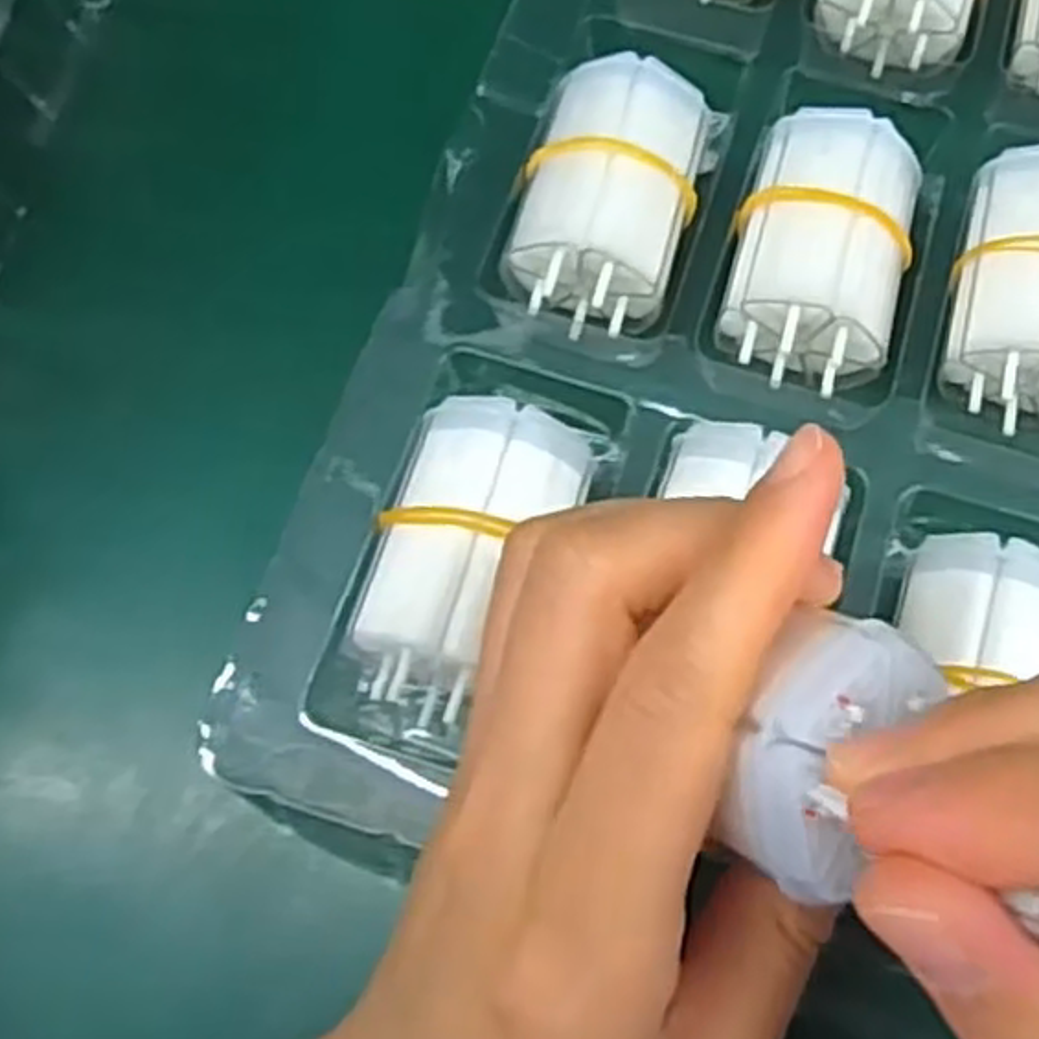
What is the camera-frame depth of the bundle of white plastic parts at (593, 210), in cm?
28.1
